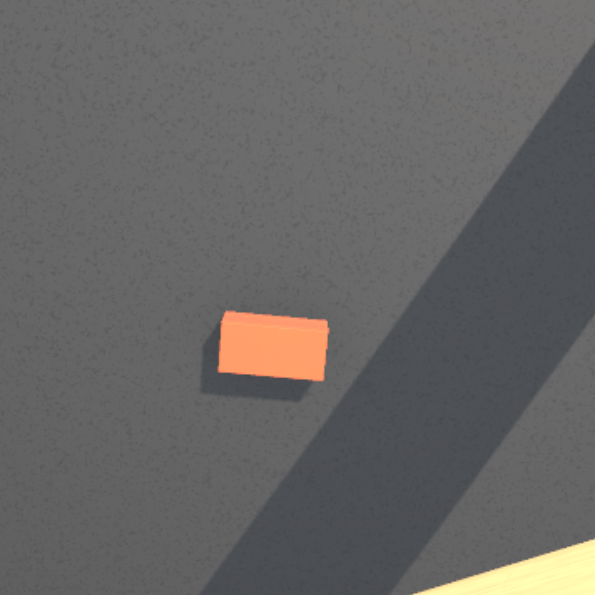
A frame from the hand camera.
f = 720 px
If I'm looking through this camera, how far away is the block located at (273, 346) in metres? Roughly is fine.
0.31 meters
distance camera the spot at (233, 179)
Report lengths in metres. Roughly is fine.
0.31 meters
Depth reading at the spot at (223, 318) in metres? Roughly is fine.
0.32 meters
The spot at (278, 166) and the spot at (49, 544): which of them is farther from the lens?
The spot at (49, 544)
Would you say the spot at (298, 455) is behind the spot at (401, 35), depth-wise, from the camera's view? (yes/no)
Yes
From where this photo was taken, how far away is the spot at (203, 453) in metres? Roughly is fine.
0.35 meters
